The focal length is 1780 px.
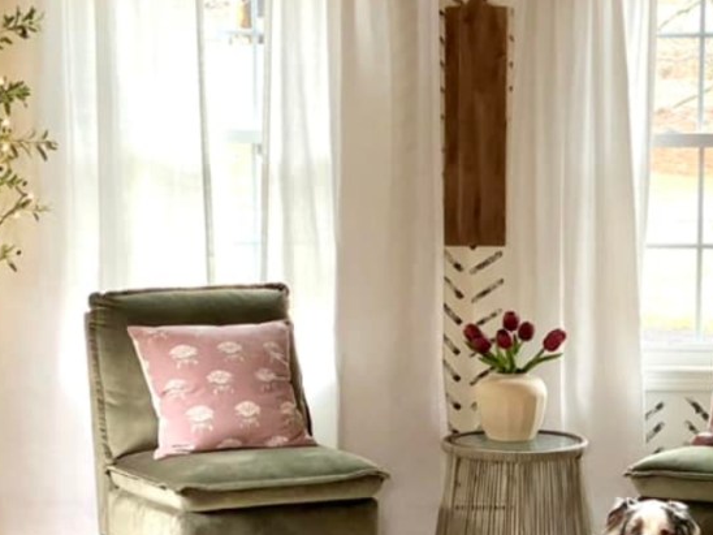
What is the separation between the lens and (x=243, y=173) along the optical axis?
237 inches

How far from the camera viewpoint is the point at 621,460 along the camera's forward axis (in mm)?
5734

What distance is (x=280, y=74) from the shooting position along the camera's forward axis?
5737mm

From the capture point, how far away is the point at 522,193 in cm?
572

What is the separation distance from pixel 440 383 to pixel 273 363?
0.67 metres

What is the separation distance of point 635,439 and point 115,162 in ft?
6.24

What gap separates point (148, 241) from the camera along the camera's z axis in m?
5.82

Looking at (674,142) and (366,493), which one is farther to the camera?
(674,142)

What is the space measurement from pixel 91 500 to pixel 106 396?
0.59 metres

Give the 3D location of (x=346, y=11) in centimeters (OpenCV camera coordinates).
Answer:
(-3, -81, 568)

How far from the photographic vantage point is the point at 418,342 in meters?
5.76

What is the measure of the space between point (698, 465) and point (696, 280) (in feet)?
3.59

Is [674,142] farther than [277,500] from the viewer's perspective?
Yes

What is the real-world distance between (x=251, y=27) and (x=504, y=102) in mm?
899

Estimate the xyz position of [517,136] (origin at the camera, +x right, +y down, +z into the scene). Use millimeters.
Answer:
(516, -422, 5709)

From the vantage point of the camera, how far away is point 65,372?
5.85 metres

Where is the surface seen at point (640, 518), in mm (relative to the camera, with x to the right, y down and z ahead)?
(748, 661, 4635)

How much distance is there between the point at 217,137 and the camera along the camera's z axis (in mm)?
6010

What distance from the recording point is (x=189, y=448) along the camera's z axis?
519 centimetres

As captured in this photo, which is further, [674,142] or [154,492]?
[674,142]

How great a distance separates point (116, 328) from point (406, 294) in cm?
94
